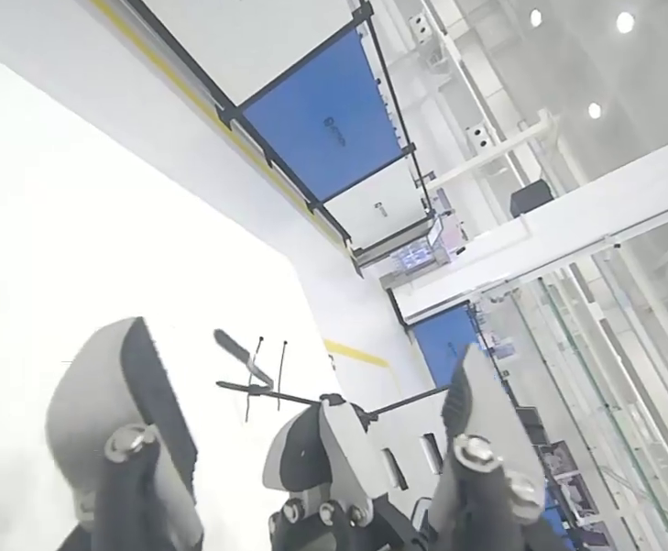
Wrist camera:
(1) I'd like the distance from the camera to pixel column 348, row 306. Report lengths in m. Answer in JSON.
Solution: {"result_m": 3.10}
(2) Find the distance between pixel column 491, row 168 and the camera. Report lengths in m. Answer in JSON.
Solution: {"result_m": 5.09}
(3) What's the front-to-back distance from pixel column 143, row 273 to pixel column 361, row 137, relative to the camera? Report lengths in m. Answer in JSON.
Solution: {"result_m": 2.41}
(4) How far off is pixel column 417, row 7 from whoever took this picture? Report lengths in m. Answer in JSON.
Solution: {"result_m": 5.49}
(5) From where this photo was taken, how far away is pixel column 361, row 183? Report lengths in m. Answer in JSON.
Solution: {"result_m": 3.20}
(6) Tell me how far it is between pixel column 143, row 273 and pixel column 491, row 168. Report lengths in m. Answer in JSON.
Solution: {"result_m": 5.24}
